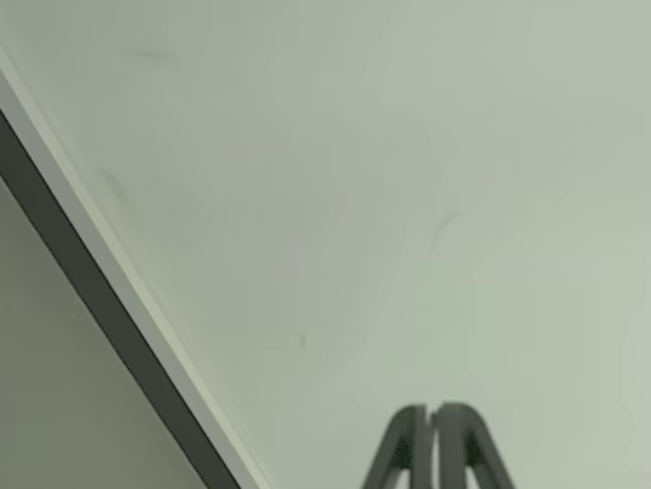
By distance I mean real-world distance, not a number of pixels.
the spot at (x=151, y=228) → the spot at (x=291, y=414) length = 230 mm.
the spot at (x=54, y=131) distance from viewpoint = 671 mm.
depth to the spot at (x=291, y=414) = 727 mm.
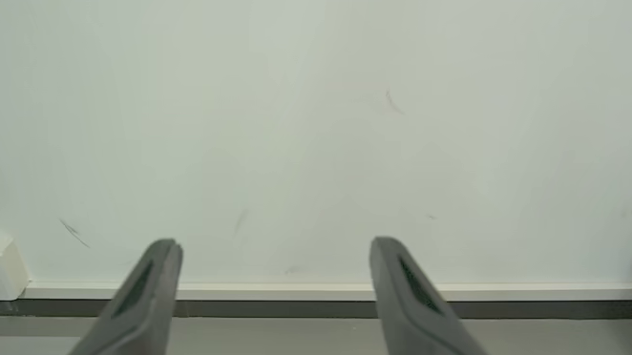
the spot at (x=332, y=253) → the spot at (x=583, y=167) length = 361 mm.
the spot at (x=13, y=186) distance from viewpoint = 641 mm.
depth to the spot at (x=583, y=167) = 668 mm.
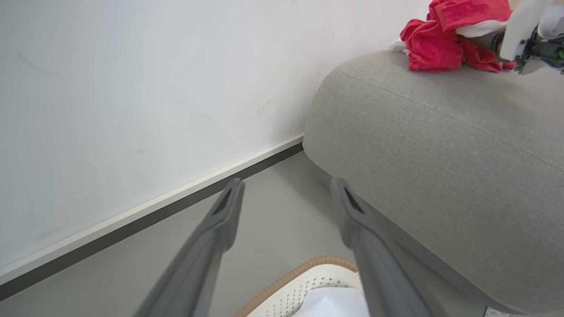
the spot at (x=52, y=65) → the spot at (x=83, y=151) length = 134 mm.
the spot at (x=481, y=154) distance from viewpoint = 293 mm.
depth to the spot at (x=52, y=65) = 263 mm.
